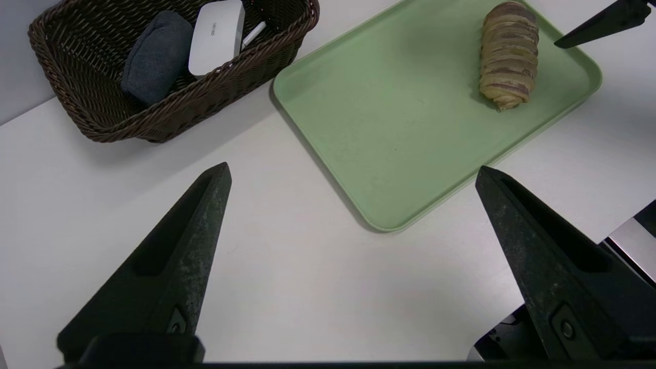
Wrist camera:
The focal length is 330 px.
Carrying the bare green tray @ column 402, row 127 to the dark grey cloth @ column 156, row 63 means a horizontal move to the left in the frame.
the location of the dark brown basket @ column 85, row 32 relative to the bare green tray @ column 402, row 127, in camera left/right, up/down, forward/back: 40.1cm to the left, 11.6cm up and 2.3cm back
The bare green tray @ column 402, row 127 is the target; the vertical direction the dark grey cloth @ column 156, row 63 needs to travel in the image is down.
